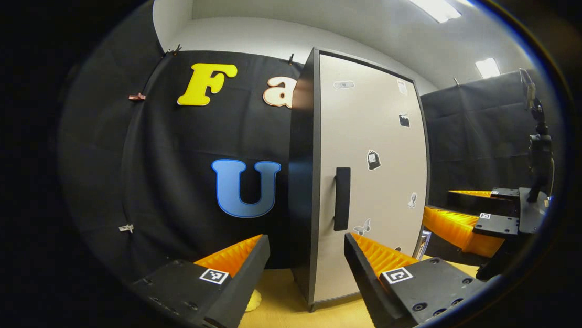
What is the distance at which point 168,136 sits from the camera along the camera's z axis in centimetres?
63.6

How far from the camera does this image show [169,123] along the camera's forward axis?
63.8cm

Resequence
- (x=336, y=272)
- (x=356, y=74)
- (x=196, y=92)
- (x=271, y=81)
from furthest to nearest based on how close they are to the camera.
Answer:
1. (x=271, y=81)
2. (x=196, y=92)
3. (x=356, y=74)
4. (x=336, y=272)

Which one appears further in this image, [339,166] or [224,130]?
[224,130]

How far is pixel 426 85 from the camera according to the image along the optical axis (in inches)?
59.72

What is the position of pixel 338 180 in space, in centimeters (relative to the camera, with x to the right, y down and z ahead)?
(8.7, 3.6, 29.8)

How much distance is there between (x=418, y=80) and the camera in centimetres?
148.0

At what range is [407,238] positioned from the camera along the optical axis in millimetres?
355

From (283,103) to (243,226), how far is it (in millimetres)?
738

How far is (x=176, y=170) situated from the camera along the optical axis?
25.52 inches

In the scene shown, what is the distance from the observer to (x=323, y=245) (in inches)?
12.53

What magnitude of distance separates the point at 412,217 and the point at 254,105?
851 mm

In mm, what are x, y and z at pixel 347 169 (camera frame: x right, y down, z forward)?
(104, 13, 298)

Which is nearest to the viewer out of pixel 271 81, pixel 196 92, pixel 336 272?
pixel 336 272

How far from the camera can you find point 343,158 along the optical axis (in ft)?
1.095

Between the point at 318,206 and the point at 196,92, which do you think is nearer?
the point at 318,206

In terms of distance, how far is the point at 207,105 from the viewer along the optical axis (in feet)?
2.330

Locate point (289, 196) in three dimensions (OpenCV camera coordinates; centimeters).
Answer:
(-0.6, 13.4, 60.8)

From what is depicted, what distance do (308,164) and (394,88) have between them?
0.362m

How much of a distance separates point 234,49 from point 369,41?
1442mm

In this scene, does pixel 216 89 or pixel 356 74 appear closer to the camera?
pixel 356 74

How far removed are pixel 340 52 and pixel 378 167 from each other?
0.385 metres

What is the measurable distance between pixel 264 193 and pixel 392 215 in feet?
1.836
